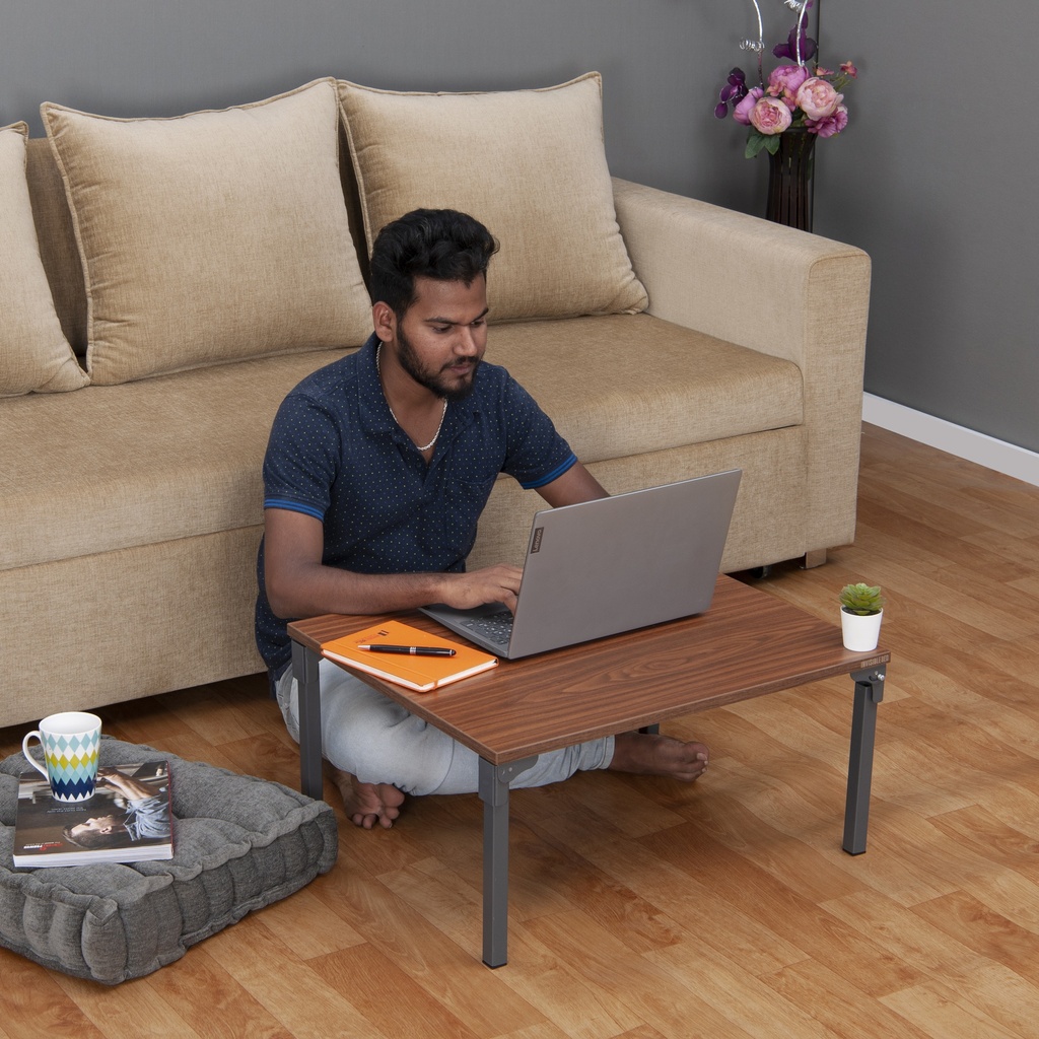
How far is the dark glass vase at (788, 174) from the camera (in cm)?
417.6
